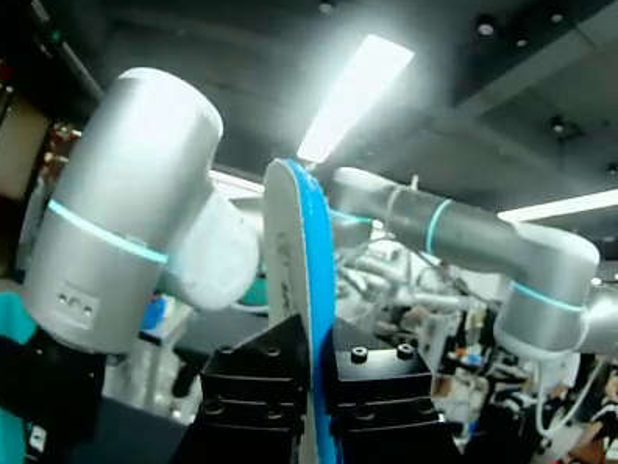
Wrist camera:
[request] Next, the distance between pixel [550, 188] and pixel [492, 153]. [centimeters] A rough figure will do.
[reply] 95 centimeters
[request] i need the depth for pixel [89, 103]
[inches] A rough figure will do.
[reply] 136 inches
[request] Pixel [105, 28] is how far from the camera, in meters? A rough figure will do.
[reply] 2.40 meters
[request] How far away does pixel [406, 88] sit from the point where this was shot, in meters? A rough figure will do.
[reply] 2.47 meters
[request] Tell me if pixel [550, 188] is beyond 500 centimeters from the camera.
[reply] no
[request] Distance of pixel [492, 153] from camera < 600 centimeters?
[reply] yes
